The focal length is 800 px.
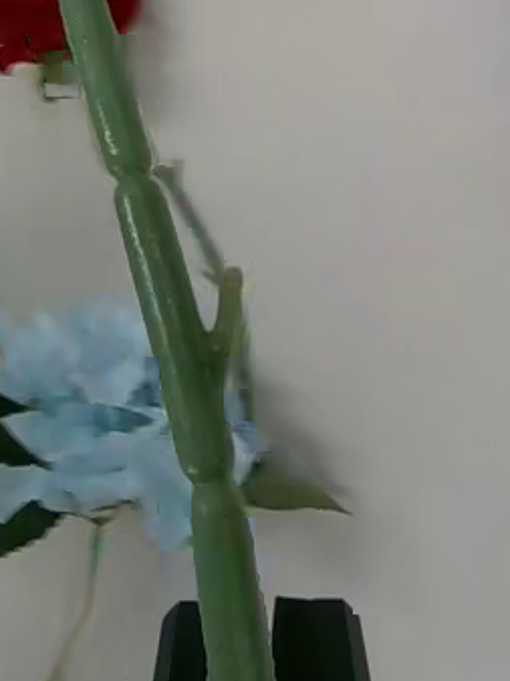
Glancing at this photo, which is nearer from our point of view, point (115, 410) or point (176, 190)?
point (115, 410)

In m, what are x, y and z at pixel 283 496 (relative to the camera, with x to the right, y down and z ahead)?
(0.014, 0.076, 0.406)

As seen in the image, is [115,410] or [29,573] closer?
[115,410]

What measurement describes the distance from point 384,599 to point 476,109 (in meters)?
0.24

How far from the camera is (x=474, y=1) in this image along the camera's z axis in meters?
0.31

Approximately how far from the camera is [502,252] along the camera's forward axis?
337 millimetres

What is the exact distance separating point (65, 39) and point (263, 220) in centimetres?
12.7

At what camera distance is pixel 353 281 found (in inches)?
14.61

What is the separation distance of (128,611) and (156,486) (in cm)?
17.2

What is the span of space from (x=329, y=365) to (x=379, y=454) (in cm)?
4.8

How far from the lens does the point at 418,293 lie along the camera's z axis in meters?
0.36

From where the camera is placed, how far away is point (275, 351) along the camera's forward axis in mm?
401

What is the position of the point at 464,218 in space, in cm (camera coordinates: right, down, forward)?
(9.1, -5.3, 34.0)

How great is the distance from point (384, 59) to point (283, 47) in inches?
1.94

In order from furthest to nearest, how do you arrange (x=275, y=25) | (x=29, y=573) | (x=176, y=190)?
(x=29, y=573) > (x=176, y=190) > (x=275, y=25)

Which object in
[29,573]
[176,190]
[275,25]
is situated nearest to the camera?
[275,25]

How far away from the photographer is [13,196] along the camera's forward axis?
17.80 inches

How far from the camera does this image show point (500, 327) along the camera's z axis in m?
0.35

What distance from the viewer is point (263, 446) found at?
16.48 inches

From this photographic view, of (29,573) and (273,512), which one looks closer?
(273,512)

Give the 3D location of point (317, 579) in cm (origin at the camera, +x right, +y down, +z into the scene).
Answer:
(3.2, 12.1, 42.7)

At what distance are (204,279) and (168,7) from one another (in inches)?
5.44

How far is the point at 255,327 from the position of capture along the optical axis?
403mm
